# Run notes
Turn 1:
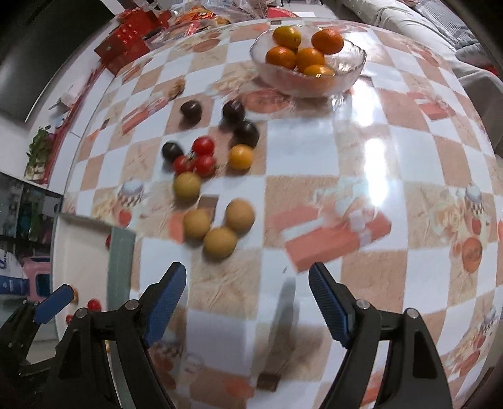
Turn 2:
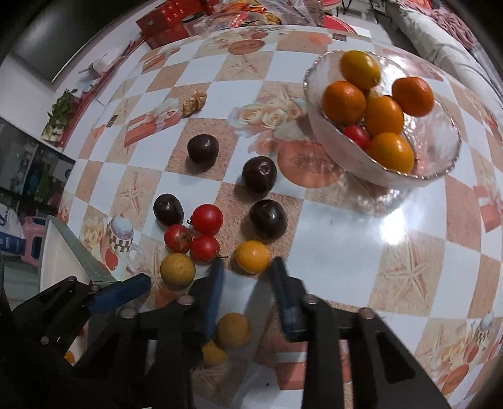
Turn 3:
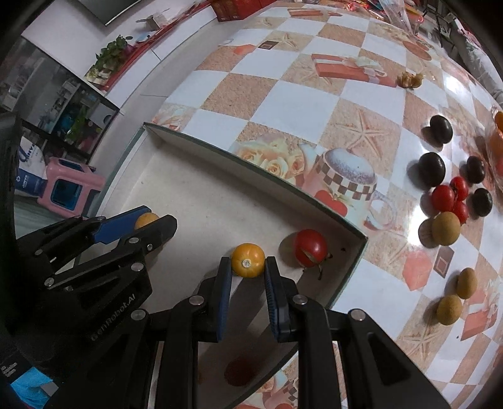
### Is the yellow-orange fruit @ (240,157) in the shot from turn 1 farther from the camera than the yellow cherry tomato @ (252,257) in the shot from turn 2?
yes

